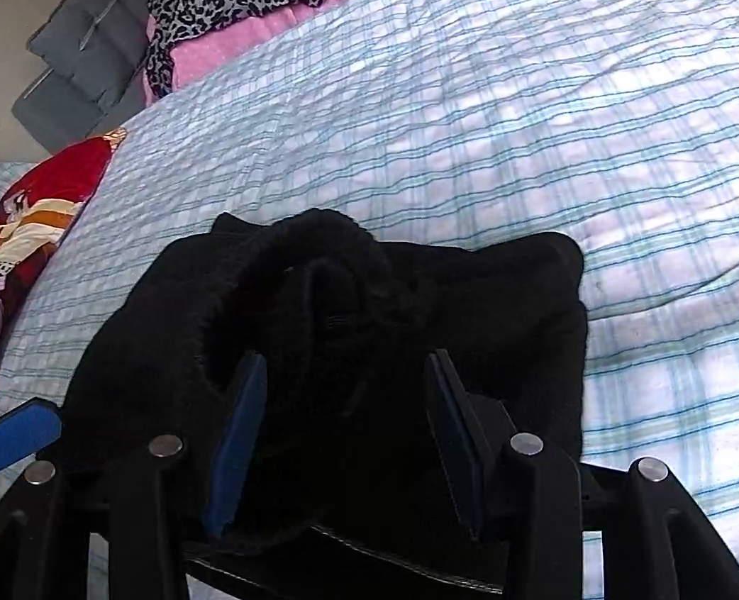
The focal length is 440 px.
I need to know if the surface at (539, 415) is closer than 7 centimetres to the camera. no
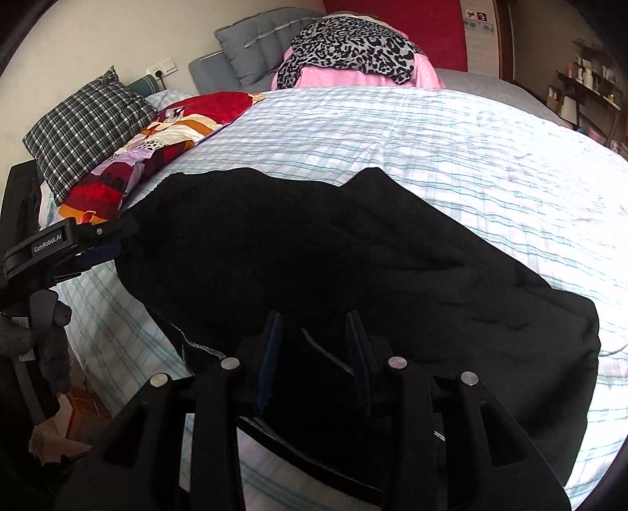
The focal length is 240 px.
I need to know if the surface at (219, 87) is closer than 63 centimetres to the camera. no
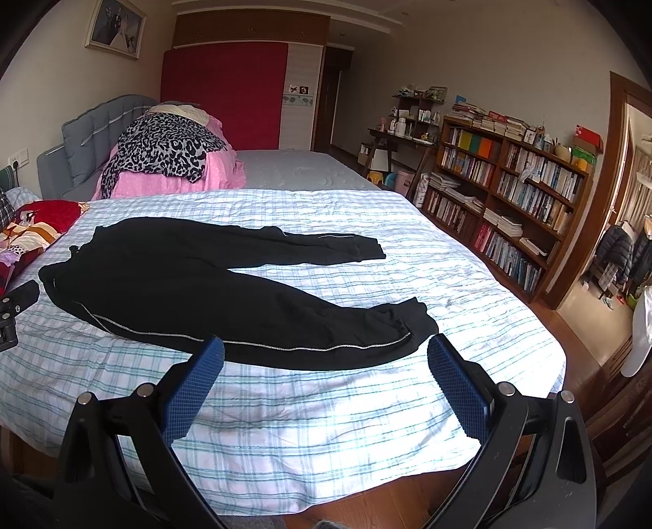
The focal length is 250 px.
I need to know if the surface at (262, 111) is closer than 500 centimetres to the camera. yes
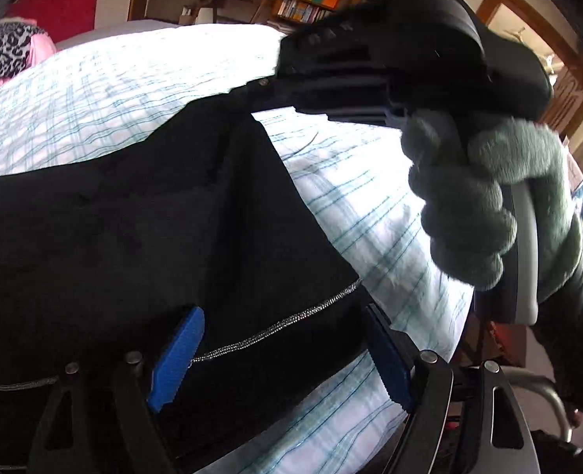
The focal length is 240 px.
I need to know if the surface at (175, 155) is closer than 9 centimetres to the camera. no
